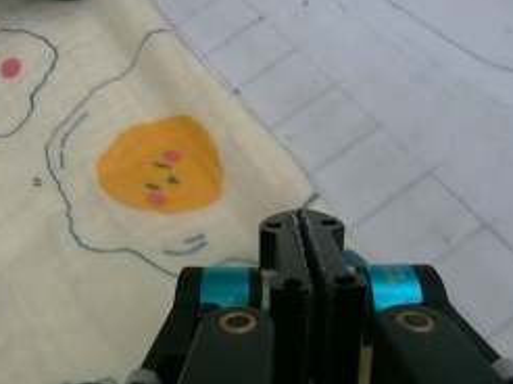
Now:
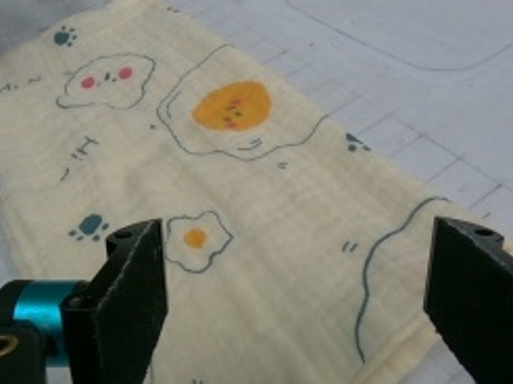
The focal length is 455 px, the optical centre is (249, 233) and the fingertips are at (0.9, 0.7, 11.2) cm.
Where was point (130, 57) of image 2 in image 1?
[22, 38]
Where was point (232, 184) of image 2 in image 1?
[148, 331]
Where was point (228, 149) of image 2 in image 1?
[147, 250]
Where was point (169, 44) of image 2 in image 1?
[85, 23]
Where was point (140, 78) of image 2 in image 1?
[32, 80]
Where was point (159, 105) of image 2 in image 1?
[51, 137]
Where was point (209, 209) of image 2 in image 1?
[106, 375]
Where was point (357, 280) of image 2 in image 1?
out of view
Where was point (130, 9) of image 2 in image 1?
out of view
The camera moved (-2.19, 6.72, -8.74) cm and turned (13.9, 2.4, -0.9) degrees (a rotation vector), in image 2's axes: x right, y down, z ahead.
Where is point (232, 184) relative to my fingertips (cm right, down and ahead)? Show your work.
Match in image 1: (148, 331)
Lens distortion: small
With the camera's turn undone = (148, 331) rotated by (-13.9, -2.4, 0.9) degrees = (115, 455)
Parallax in y = 455 − 184 = 271 px
Pixels from centre = 455 − 233 = 222 px
Depth = (focal length × move down − pixels from centre × move ahead) ÷ parallax = (455 × 6.72 − 222 × (-8.74)) ÷ 271 = (3057.6 − (-1940.28)) ÷ 271 = 4997.88 ÷ 271 = 18.4 cm
Right of the camera = (x − centre x) × depth ÷ focal length = (232 − 249) × 18.4 ÷ 455 = -0.7 cm
Down from the camera = (y − centre y) × depth ÷ focal length = (184 − 233) × 18.4 ÷ 455 = -2.0 cm
From the fingertips = (right, down, depth) − fingertips = (-0.7, -2.0, 18.4) − (0.9, 0.7, 11.2) = (-1.6, -2.7, 7.2) cm
Between the fingers? no
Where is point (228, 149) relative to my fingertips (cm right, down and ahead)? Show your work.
Match in image 1: (147, 250)
Lens distortion: small
With the camera's turn undone = (147, 250) rotated by (-13.9, -2.4, 0.9) degrees = (121, 363)
Parallax in y = 363 − 149 = 214 px
Pixels from centre = 363 − 233 = 130 px
Depth = (focal length × move down − pixels from centre × move ahead) ÷ parallax = (455 × 6.72 − 130 × (-8.74)) ÷ 214 = (3057.6 − (-1136.2)) ÷ 214 = 4193.8 ÷ 214 = 19.6 cm
Right of the camera = (x − centre x) × depth ÷ focal length = (228 − 249) × 19.6 ÷ 455 = -0.9 cm
Down from the camera = (y − centre y) × depth ÷ focal length = (149 − 233) × 19.6 ÷ 455 = -3.6 cm
From the fingertips = (right, down, depth) − fingertips = (-0.9, -3.6, 19.6) − (0.9, 0.7, 11.2) = (-1.8, -4.3, 8.4) cm
Between the fingers? no
